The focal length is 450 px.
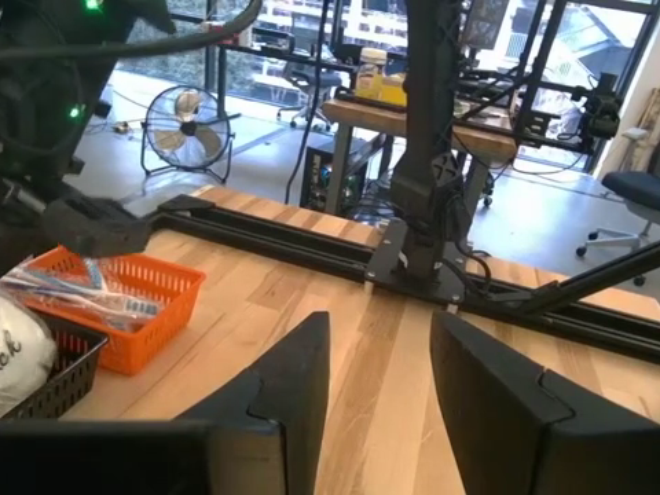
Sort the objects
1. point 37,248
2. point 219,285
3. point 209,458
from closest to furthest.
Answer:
point 209,458
point 37,248
point 219,285

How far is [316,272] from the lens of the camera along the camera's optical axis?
23.44 inches

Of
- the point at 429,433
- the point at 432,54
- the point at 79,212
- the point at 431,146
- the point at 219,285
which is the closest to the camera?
the point at 79,212

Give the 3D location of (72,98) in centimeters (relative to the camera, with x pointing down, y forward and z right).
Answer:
(-8.5, 25.7, -14.6)

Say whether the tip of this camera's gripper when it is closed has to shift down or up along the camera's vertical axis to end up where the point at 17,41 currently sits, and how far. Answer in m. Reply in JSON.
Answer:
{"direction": "up", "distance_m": 0.130}

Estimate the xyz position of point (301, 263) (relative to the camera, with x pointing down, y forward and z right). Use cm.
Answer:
(2.2, 60.5, -3.8)

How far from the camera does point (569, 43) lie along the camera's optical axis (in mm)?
3479

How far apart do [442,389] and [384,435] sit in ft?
1.00

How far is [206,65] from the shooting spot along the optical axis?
4319 mm

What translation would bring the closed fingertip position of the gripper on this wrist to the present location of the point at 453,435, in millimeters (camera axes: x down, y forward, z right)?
(18, -20, 11)

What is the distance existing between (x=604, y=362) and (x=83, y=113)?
0.56m

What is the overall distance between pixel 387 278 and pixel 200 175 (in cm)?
290.2

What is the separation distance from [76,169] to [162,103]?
10.745 feet

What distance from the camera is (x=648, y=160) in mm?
3146

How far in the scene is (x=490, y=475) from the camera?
0.07 metres

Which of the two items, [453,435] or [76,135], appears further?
[76,135]

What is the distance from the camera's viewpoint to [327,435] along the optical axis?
36.4cm

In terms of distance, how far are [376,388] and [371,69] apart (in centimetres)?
177.5

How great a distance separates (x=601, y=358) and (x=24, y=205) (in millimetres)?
571

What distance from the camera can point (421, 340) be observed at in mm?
494

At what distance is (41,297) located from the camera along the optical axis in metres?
0.39

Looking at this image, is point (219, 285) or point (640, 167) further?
point (640, 167)

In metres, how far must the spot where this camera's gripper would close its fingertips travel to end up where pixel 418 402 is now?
0.33

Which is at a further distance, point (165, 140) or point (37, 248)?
point (165, 140)

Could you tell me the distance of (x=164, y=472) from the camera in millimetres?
35

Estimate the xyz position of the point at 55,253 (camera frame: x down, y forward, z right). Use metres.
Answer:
(0.006, 0.445, -0.269)

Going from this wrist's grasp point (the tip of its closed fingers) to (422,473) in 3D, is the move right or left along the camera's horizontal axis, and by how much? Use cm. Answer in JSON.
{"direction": "right", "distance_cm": 5.8}
